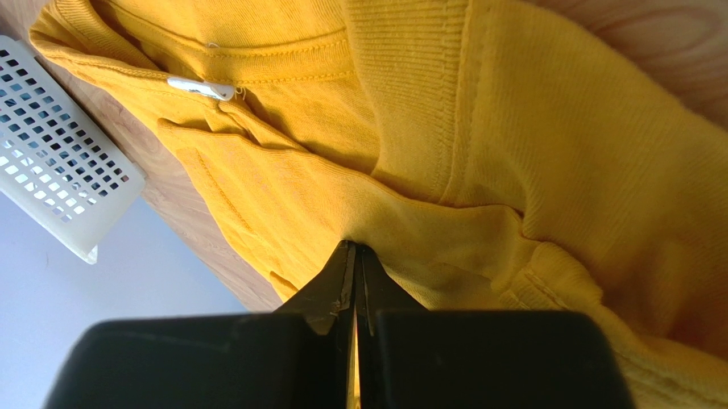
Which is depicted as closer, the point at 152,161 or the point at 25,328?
the point at 152,161

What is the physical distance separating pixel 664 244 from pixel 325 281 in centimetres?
7.9

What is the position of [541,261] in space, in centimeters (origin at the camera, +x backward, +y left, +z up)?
(-9.7, -4.8, -1.6)

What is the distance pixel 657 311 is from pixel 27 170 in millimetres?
488

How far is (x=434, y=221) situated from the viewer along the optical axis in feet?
0.36

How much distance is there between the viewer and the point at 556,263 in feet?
0.31

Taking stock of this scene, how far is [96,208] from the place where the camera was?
15.67 inches

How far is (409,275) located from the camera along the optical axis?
135mm

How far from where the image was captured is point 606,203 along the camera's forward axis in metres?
0.08

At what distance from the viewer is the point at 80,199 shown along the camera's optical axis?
38.7 cm

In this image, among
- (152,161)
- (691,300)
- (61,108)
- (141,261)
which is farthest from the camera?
(141,261)

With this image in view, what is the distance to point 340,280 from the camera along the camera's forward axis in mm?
98

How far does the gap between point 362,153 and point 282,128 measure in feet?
0.13

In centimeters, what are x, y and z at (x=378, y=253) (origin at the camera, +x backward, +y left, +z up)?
(-14.0, -0.7, -1.9)

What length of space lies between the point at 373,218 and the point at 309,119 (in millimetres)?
43

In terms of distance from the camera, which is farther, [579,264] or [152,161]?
[152,161]

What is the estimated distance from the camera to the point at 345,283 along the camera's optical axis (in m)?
0.10
